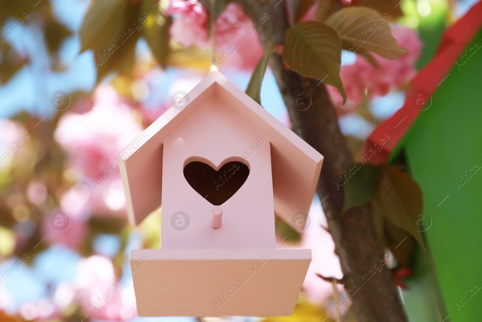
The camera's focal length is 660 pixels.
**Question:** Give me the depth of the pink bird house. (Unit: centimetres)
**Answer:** 46.4 centimetres

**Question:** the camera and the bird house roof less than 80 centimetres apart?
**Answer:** yes

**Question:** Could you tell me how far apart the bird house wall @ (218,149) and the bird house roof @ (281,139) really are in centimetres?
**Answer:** 4.9 centimetres

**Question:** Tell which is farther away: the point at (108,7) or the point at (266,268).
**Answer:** the point at (108,7)

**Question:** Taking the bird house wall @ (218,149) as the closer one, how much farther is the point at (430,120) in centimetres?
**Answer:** 10.2 centimetres

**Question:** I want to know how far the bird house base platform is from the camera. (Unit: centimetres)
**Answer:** 44.6 centimetres

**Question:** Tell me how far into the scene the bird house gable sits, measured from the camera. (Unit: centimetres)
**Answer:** 50.5 centimetres

